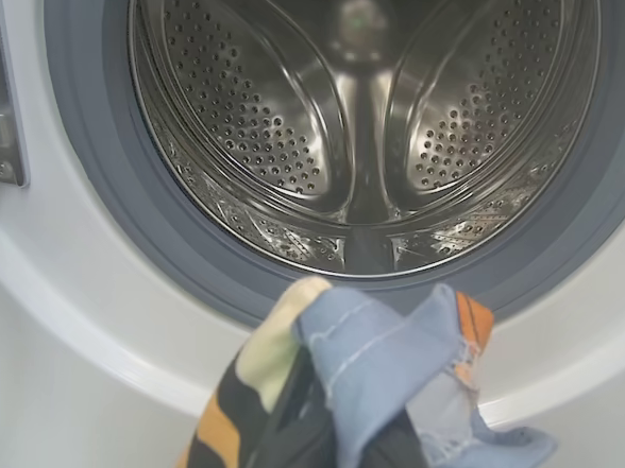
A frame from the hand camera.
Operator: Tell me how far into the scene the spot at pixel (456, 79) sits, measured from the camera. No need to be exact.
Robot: ~53 centimeters.
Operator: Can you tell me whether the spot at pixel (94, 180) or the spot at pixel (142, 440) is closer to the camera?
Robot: The spot at pixel (94, 180).
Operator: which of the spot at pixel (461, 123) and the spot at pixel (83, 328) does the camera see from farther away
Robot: The spot at pixel (461, 123).
